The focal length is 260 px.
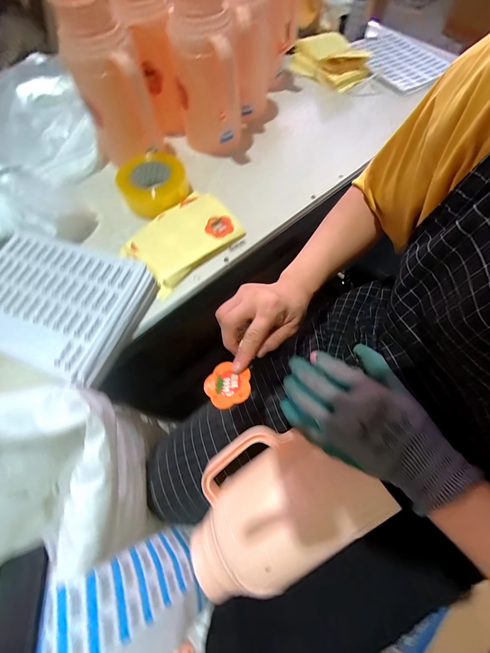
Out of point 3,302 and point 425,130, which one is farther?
point 3,302

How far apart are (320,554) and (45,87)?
44.31 inches

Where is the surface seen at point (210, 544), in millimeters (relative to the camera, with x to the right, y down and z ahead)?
(-46, 287, 342)

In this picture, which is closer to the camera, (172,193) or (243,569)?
(243,569)

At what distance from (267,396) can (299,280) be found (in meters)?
0.19

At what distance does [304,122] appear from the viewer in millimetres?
636

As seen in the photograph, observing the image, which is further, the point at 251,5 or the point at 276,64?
the point at 276,64

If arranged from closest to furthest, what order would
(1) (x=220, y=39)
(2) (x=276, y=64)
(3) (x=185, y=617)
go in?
(3) (x=185, y=617)
(1) (x=220, y=39)
(2) (x=276, y=64)

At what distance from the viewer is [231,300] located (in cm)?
33.1

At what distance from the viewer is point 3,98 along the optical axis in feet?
2.13

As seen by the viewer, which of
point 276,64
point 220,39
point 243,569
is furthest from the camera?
point 276,64

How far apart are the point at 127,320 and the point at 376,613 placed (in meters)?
0.52

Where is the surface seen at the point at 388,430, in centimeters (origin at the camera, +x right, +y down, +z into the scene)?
(13.3, 9.6, 24.1)

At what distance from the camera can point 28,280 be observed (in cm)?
43.8

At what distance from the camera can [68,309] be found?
1.357 feet

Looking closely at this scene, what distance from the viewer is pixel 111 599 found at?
0.28m

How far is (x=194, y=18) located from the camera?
0.44 m

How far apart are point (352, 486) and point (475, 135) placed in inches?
13.00

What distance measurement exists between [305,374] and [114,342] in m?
0.30

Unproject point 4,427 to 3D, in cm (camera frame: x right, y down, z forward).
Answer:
(-28.1, 11.7, 30.4)

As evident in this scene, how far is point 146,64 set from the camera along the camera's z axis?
52.6 cm

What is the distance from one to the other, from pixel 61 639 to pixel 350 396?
1.188 feet

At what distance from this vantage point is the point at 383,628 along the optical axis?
309 mm
